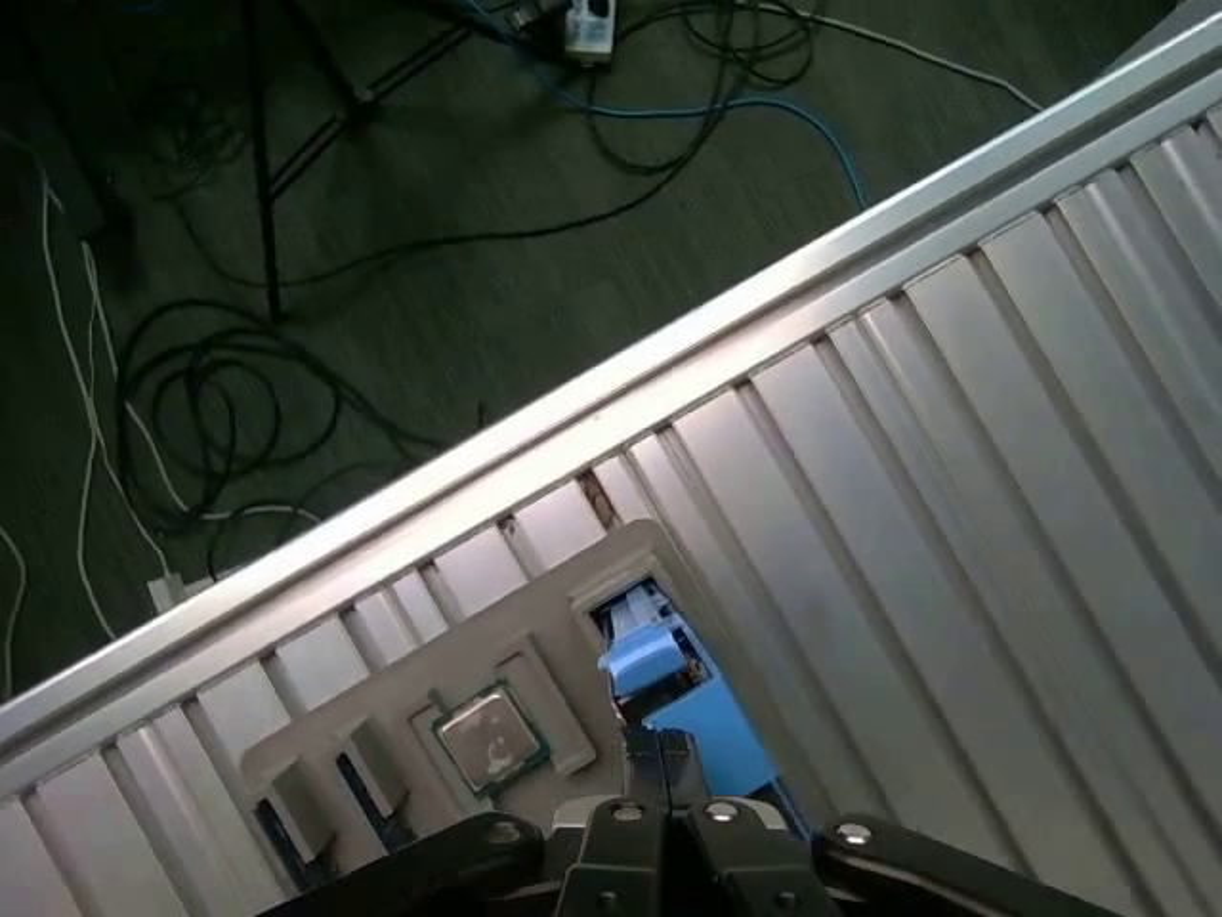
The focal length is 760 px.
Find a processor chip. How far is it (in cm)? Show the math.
Position in the image: (485, 734)
Edge pixels: (468, 704), (514, 776)
Size in the image = sqrt((514 - 468)**2 + (776 - 704)**2) = 85 px
True size ~ 3.5 cm
Distance from the camera = focal length * true size / size in the image = 760 * 3.5 / 85 = 31.3 cm
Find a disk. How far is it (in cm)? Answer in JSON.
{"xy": [671, 698], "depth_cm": 17.2}
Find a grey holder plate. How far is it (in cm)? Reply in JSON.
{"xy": [554, 631], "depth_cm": 32.2}
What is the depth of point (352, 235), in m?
1.180
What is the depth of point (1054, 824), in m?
0.327
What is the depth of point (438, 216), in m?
1.181
